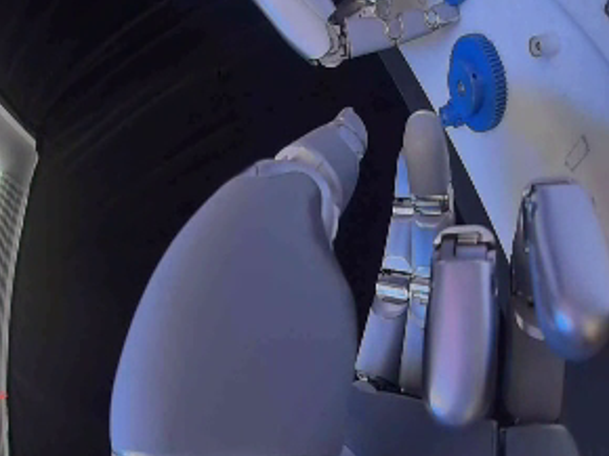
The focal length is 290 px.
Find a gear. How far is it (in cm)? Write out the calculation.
Position in the image: (475, 83)
Edge pixels: (469, 128), (486, 39)
Apparent size = √((486 - 469)² + (128 - 39)²) = 91 px
True size ≈ 5.8 cm
Distance = focal length · true size / apparent size = 290 · 5.8 / 91 = 18.5 cm
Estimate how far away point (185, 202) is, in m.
0.721
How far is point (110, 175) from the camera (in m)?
0.811
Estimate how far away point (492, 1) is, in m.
0.152
